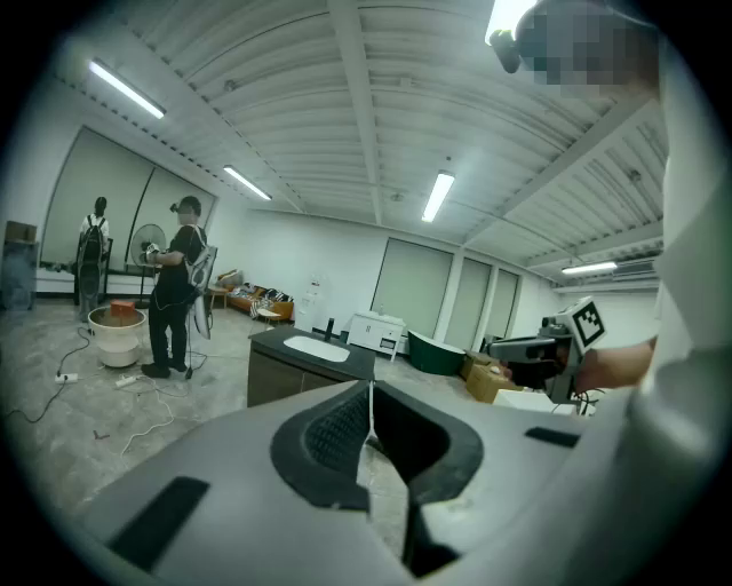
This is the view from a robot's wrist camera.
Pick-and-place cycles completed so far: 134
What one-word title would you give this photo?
Workshop

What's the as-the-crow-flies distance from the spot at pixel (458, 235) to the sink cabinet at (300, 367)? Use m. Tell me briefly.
Somewhere around 3.77 metres.

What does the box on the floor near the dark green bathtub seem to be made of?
It seems to be made of cardboard.

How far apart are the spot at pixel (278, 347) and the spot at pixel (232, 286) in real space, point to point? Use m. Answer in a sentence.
It's about 3.94 metres.

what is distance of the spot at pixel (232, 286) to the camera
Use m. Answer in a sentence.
It's about 3.64 metres away.

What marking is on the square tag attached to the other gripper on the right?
A black-and-white fiducial marker pattern

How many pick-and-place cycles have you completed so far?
I have completed 134 pick-and-place cycles so far.

